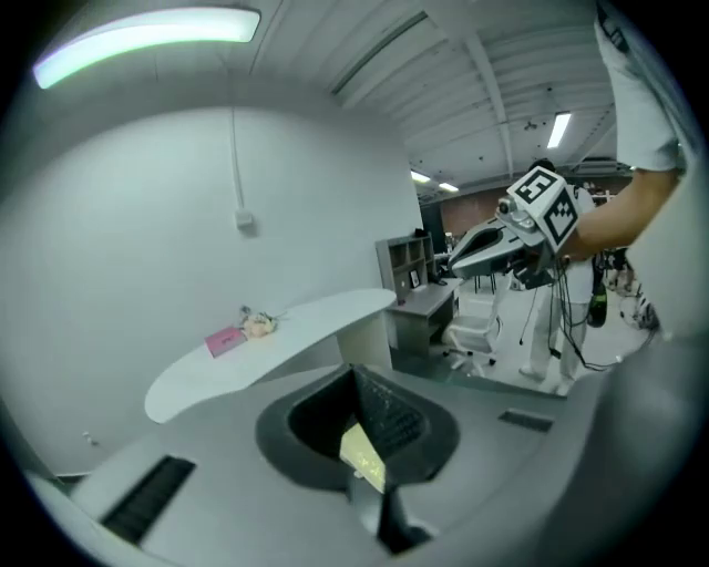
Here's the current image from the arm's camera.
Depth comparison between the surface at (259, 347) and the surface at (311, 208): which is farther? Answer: The surface at (311, 208)
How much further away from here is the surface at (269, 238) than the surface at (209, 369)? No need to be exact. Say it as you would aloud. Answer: Forty-seven centimetres
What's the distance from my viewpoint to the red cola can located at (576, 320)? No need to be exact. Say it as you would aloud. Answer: Not in frame
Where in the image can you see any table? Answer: (300, 327)
